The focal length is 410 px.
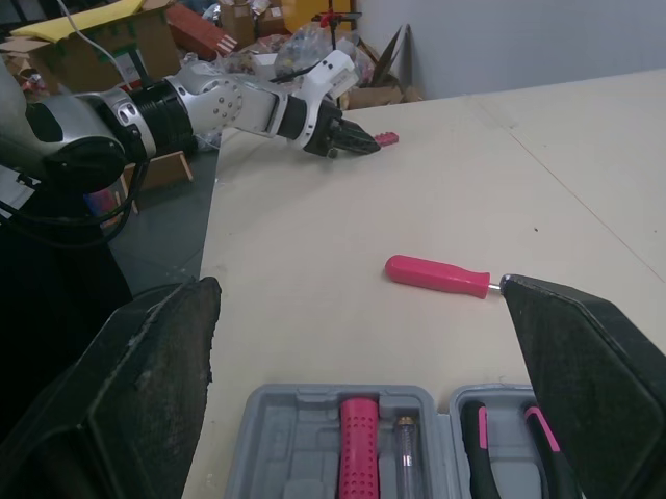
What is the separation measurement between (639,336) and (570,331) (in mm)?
10

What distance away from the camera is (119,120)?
1.216ft

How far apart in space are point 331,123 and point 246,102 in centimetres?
10.5

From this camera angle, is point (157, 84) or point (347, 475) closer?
point (347, 475)

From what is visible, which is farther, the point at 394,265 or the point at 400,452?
the point at 394,265

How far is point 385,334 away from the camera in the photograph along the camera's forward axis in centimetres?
33.0

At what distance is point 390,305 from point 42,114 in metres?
0.32

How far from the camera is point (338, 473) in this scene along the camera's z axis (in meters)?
0.24

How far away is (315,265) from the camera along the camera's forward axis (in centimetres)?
39.7

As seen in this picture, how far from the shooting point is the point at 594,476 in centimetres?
6.7

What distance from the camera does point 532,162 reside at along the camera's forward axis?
50.9 cm

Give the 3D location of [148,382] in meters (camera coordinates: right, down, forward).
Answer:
(-0.028, 0.020, 0.062)

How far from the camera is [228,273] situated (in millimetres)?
398

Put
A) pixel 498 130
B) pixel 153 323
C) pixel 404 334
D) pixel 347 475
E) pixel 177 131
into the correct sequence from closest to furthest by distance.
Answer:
1. pixel 153 323
2. pixel 347 475
3. pixel 404 334
4. pixel 177 131
5. pixel 498 130

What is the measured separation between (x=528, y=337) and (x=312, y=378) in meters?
0.23

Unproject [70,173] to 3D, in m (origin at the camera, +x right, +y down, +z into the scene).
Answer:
(-0.218, -0.064, 0.339)

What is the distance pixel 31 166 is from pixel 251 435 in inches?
10.68

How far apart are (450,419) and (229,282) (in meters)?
0.23

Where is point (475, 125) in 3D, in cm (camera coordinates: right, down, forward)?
(20.8, -18.3, 59.8)

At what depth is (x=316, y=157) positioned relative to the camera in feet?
1.80

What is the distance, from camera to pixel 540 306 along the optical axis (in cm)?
8.4

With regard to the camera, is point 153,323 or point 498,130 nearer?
point 153,323

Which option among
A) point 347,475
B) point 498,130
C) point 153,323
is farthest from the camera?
point 498,130
